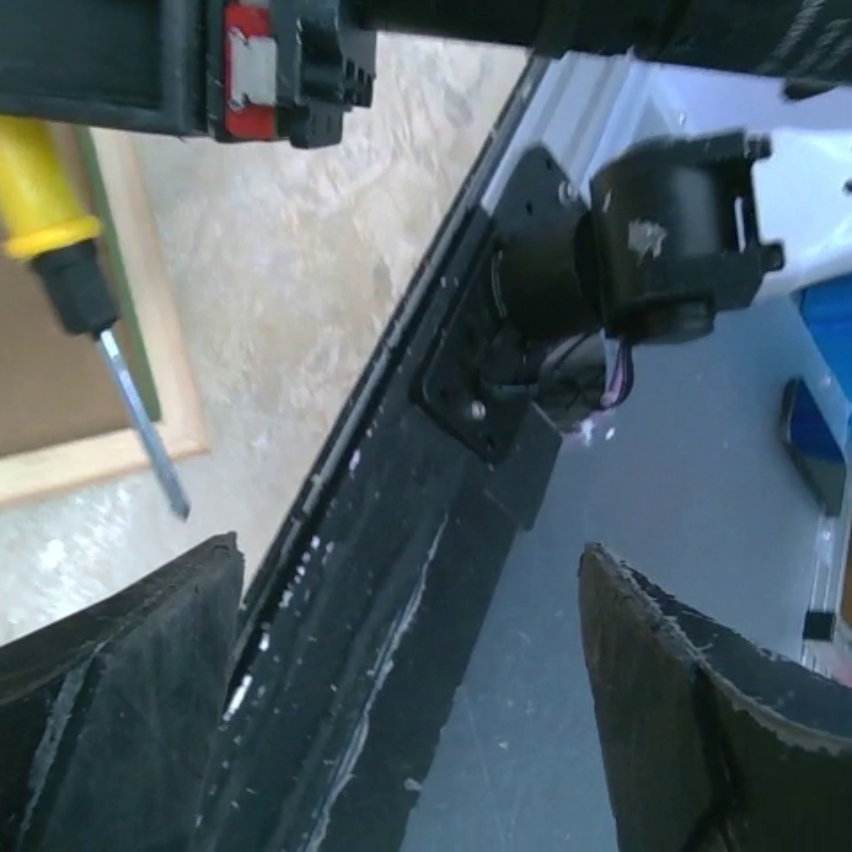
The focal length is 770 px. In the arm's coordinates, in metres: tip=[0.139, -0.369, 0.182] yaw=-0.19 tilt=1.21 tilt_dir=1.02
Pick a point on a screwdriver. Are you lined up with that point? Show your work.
Screwdriver: pixel (50, 226)
Where the gripper would land if lowered vertically: (100, 575)
Offset right in the image ≈ -0.060 m
Offset up in the image ≈ 0.064 m
Image right, in the arm's axes = (cos(yaw), sin(yaw)) = (cos(-0.19), sin(-0.19)) = (0.982, -0.189)
Image up, in the arm's axes = (-sin(yaw), cos(yaw)) = (0.189, 0.982)
Move = offset right × image right + offset up × image up = -0.060 × (0.982, -0.189) + 0.064 × (0.189, 0.982) = (-0.047, 0.074) m
New position = tip + move = (0.139, -0.369) + (-0.047, 0.074) = (0.092, -0.295) m
Length of the move = √((-0.047)² + 0.074²) = 0.088 m
Lined up (within 0.02 m)? 0.088 ≥ 0.02, so no
